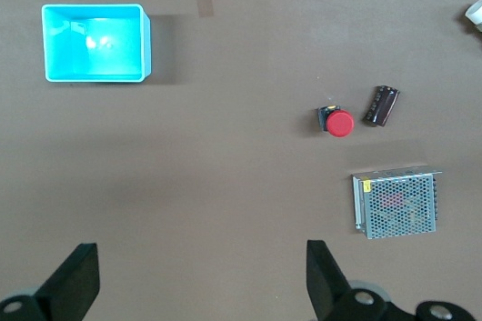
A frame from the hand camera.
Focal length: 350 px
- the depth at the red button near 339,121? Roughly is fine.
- Somewhere near 20 inches.
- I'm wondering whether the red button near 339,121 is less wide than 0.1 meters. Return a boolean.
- true
